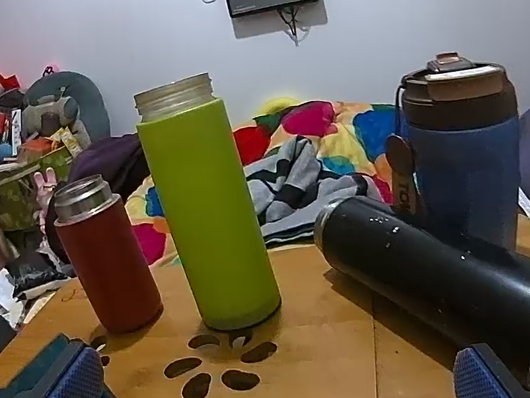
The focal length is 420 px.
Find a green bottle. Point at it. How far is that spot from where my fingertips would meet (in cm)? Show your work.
Where the fingertips would meet: at (277, 346), depth ≈ 12.9 cm
Green bottle: at (184, 128), depth ≈ 25.2 cm
Forward = object depth - fingertip depth = 25.2 - 12.9 = 12.3 cm
Right of the fingertips ≈ -5.7 cm
Down from the fingertips ≈ -10.0 cm
Distance = √(forward² + right² + down²) = √(12.3² + (-5.7)² + (-10.0)²) = 16.8 cm
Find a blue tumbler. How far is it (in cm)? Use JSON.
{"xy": [459, 106], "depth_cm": 23.0}
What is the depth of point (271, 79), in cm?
186.2
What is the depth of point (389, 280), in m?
0.260
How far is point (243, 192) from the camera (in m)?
0.285
